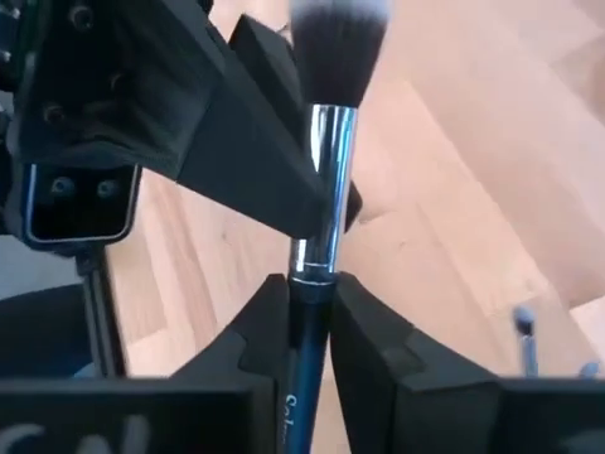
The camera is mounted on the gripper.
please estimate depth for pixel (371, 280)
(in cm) 31.1
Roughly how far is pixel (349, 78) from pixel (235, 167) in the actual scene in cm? 3.1
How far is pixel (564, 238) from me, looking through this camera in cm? 28.6
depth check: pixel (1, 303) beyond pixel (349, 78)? Yes.
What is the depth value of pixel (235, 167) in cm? 9.0
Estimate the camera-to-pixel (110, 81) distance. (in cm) 9.5
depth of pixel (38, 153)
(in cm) 9.5
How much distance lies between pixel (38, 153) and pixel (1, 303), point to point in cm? 74.9
